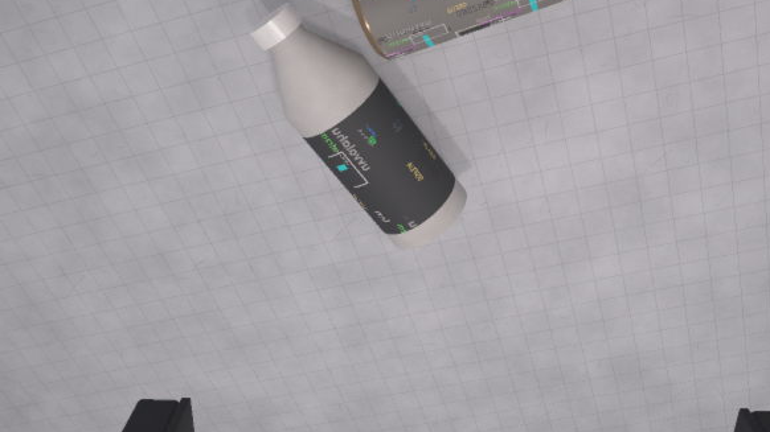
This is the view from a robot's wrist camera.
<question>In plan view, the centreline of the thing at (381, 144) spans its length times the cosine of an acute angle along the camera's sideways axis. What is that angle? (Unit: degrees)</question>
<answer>54</answer>
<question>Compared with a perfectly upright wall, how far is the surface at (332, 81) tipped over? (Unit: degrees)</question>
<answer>47</answer>
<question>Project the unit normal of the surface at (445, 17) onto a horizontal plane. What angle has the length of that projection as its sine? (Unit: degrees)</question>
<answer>20</answer>
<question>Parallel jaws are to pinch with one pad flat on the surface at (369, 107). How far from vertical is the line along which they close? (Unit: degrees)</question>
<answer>48</answer>
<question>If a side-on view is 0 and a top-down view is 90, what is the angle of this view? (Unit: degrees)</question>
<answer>55</answer>
